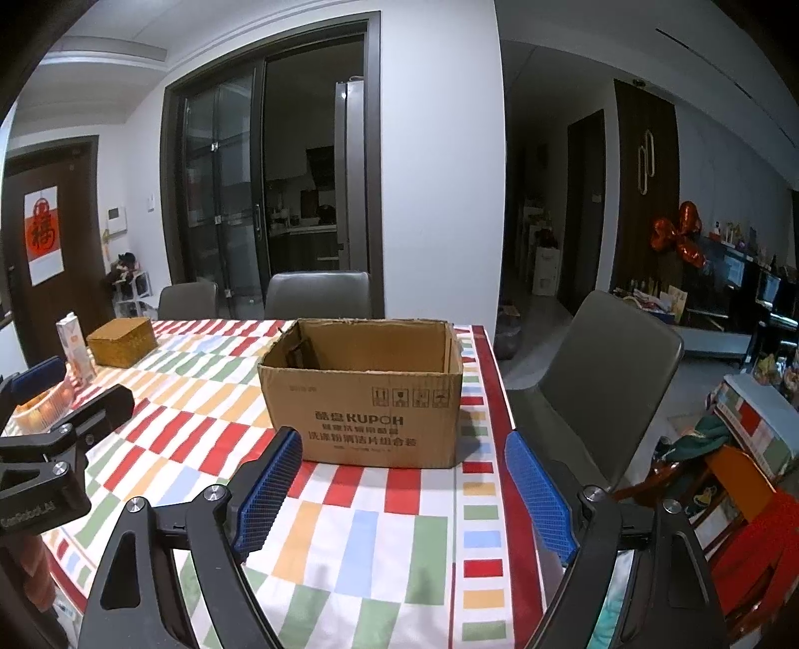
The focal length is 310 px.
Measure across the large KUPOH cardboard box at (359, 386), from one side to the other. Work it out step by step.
True size ≈ 20.1 cm
Edge pixels: (357, 464), (361, 320)
Size in the image = √((361 − 357)² + (464 − 320)²) = 144 px
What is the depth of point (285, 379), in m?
0.321
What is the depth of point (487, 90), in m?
1.042
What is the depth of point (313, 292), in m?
0.935
